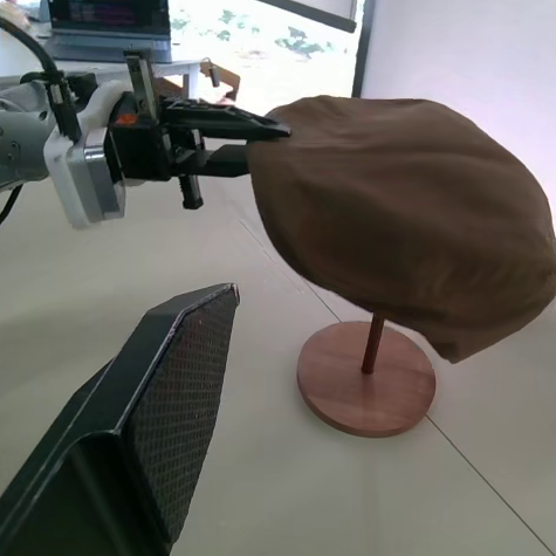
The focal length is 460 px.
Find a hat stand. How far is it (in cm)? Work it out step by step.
Pixel: (365, 379)
Endpoints: (311, 337), (419, 420)
Span in the image = √((419 − 311)² + (420 − 337)²) = 136 px
True span ≈ 14.0 cm
Depth = focal length × true span ÷ span in the image = 460 × 14.0 ÷ 136 = 47.4 cm
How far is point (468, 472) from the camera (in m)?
0.402
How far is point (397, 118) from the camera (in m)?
0.327
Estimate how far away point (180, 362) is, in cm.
7.3
